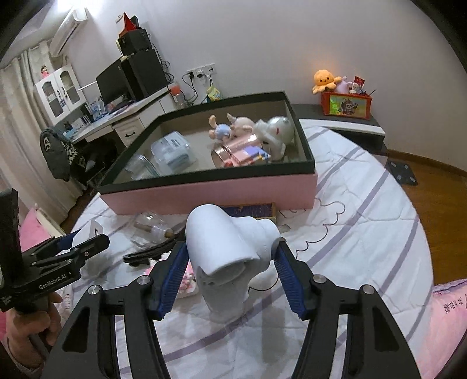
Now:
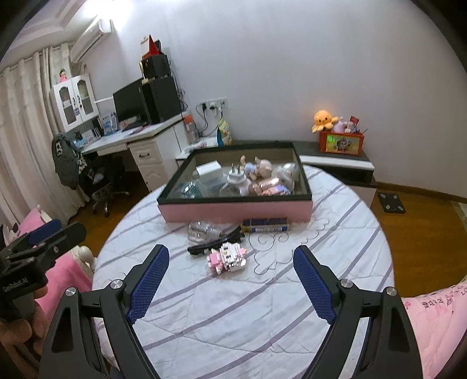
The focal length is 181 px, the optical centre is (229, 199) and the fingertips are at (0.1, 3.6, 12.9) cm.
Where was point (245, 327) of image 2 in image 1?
out of view
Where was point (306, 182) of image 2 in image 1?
[306, 145]
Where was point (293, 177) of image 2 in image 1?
[282, 137]
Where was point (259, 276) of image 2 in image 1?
[219, 311]
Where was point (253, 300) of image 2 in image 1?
[206, 349]
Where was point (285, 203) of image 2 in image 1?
[269, 178]
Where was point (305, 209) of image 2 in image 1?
[304, 188]
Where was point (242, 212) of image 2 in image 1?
[201, 197]
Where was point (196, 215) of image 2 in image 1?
[144, 204]
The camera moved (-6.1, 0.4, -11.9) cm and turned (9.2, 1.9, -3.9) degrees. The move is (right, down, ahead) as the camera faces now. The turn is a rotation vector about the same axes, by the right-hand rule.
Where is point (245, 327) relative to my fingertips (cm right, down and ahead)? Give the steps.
Same point in image 1: out of view, so can't triangulate
Estimated depth ≈ 17.5 cm
Right of the camera ≈ 1.8 cm
Down from the camera ≈ 15.3 cm
Offset = (right, down, depth) - fingertips = (1.8, 15.3, 17.5) - (0.1, 3.6, 12.9) = (1.7, 11.7, 4.6) cm
Is that point where the fingertips would close? no
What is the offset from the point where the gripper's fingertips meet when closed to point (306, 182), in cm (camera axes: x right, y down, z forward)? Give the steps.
Same point in image 1: (306, 145)
Lens distortion: too large to triangulate
Estimated depth ≈ 29.0 cm
Right of the camera ≈ 13.3 cm
Down from the camera ≈ -2.9 cm
Offset = (right, down, depth) - fingertips = (13.3, -2.9, 29.0) - (0.1, 3.6, 12.9) = (13.2, -6.5, 16.1) cm
Is that point where the fingertips would close? no
